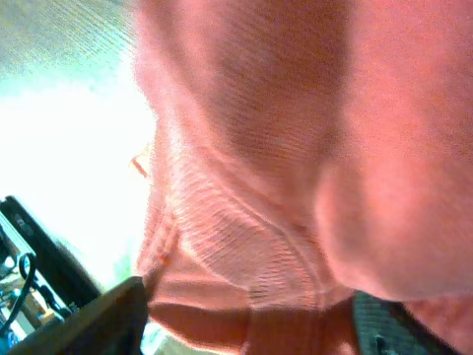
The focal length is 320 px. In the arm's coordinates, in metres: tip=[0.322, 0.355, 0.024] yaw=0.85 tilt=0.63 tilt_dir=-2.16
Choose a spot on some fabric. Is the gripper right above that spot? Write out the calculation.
Fabric: pixel (360, 167)
Where the gripper would land: (268, 274)
Gap right in the image ≈ 0.016 m
Gap up in the image ≈ 0.036 m
Image right, in the arm's axes = (cos(yaw), sin(yaw)) = (cos(0.85), sin(0.85)) = (0.660, 0.751)
Image up, in the arm's axes = (-sin(yaw), cos(yaw)) = (-0.751, 0.660)
Move = gap right * image right + gap up * image up = 0.016 * (0.660, 0.751) + 0.036 * (-0.751, 0.660) = (-0.016, 0.036) m
New position = tip + move = (0.322, 0.355) + (-0.016, 0.036) = (0.306, 0.391) m
Distance to move = sqrt((-0.016)^2 + 0.036^2) = 0.039 m
Lined up (within 0.02 m)? 0.039 >= 0.02, so no
